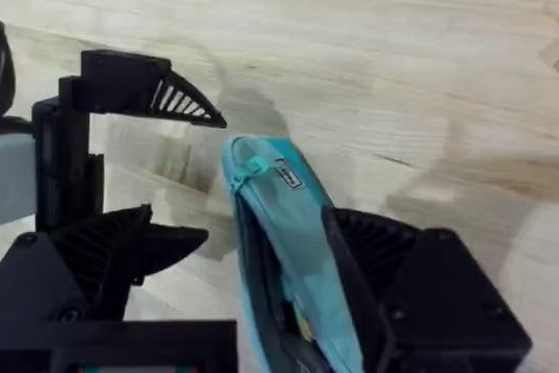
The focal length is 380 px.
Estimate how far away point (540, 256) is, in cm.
29.0
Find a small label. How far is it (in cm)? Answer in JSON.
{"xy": [288, 176], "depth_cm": 33.2}
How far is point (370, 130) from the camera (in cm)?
34.9
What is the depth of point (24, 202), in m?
0.256
